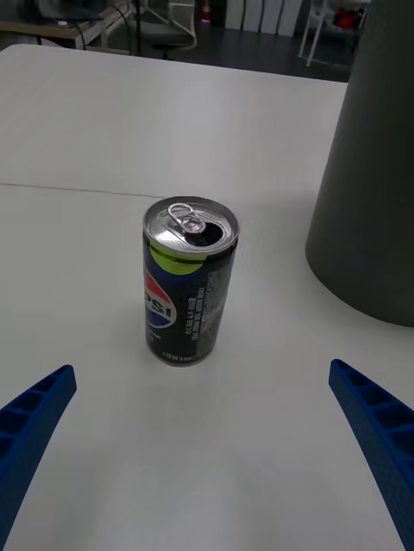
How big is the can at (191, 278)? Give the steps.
True size ≈ 11.2 cm
Endpoints: (191, 196), (191, 362)
Apparent size = 362 - 196 = 166 px
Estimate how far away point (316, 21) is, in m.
3.905
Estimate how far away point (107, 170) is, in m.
0.418
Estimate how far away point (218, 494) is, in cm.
18.3
